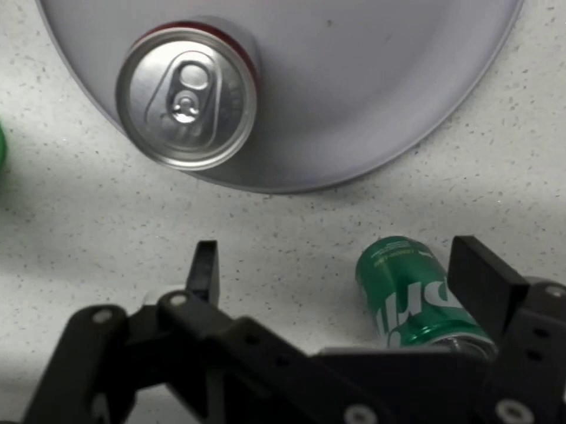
(1) Quick one: depth of the spot at [134, 32]?
A: 195.5 cm B: 49.0 cm C: 97.9 cm D: 24.5 cm
Solution: D: 24.5 cm
(2) closest to cam between the spot at [546, 212] and the spot at [201, 44]?
A: the spot at [201, 44] B: the spot at [546, 212]
Solution: A: the spot at [201, 44]
(3) Give me the range from the camera to the spot at [330, 128].
A: 13.0 cm B: 28.1 cm C: 6.0 cm D: 60.7 cm
Solution: B: 28.1 cm
(4) Please estimate how far the spot at [137, 291] lies from the spot at [201, 44].
A: 5.2 cm B: 10.8 cm C: 22.2 cm D: 2.5 cm
Solution: C: 22.2 cm
(5) Does the spot at [224, 394] sit beyond the 14 cm mark from the camera?
A: Yes B: No
Solution: B: No
(6) Depth of the spot at [431, 176] from the viewer?
A: 62.6 cm B: 30.3 cm
Solution: B: 30.3 cm
(7) What distance is there between the spot at [431, 176] and the spot at [134, 32]?
A: 10.3 cm B: 43.5 cm C: 21.2 cm D: 89.5 cm
Solution: C: 21.2 cm
